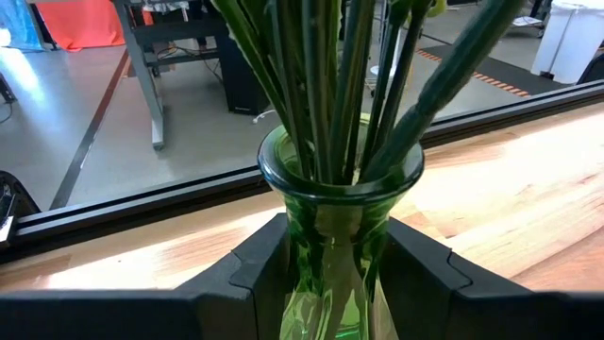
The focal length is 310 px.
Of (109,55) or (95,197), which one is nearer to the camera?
(95,197)

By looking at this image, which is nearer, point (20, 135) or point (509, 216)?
point (509, 216)

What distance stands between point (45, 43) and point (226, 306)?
16.748 ft

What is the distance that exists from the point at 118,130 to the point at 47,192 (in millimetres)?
651

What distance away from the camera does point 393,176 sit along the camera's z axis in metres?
0.07

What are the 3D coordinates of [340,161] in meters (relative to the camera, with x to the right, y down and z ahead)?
(0.008, -0.003, 0.071)

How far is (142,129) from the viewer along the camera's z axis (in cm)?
211.6

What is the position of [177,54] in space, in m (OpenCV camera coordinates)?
(-1.042, -0.973, 2.495)

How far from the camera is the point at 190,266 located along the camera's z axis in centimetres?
19.3

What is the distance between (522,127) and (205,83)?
2.81 meters

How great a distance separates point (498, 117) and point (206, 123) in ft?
6.81

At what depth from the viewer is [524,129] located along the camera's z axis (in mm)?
317

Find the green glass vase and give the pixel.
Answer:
(326, 237)

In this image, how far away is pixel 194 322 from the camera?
3.6cm

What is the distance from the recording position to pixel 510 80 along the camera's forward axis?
2595 millimetres

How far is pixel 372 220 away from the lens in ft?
0.24

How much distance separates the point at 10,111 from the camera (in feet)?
7.94
